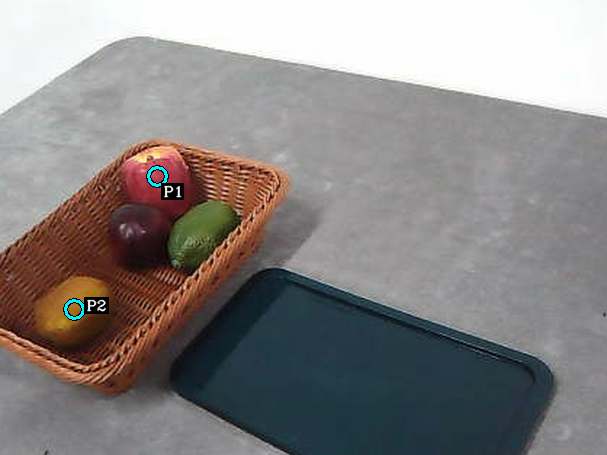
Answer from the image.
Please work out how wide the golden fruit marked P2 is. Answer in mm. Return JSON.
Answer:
{"result_mm": 74}
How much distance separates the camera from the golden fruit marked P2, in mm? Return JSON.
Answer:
{"result_mm": 554}
